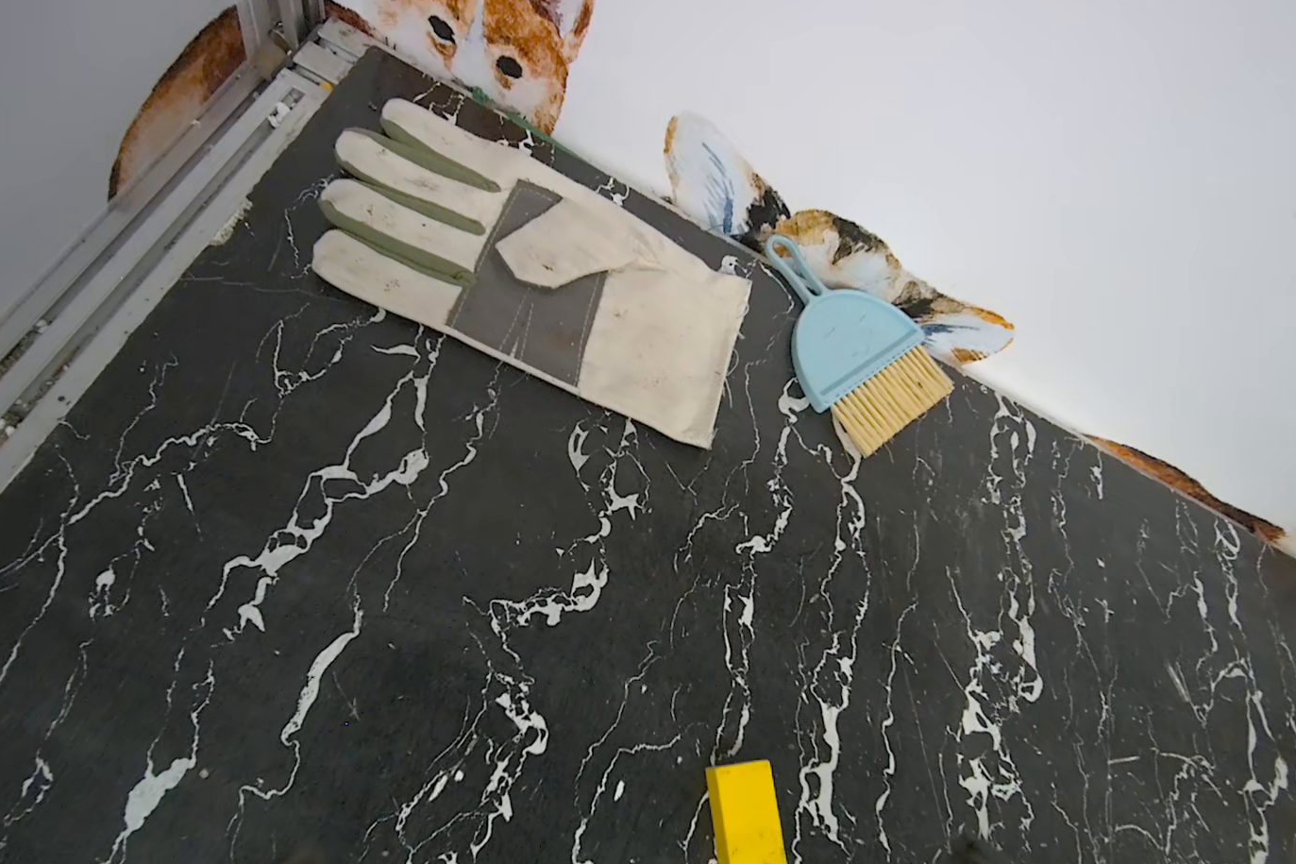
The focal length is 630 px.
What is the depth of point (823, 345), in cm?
43.1
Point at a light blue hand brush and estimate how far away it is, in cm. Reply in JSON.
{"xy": [866, 371], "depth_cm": 43.3}
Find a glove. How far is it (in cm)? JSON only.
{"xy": [470, 241], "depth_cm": 37.0}
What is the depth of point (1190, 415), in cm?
48.4
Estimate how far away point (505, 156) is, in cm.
39.8
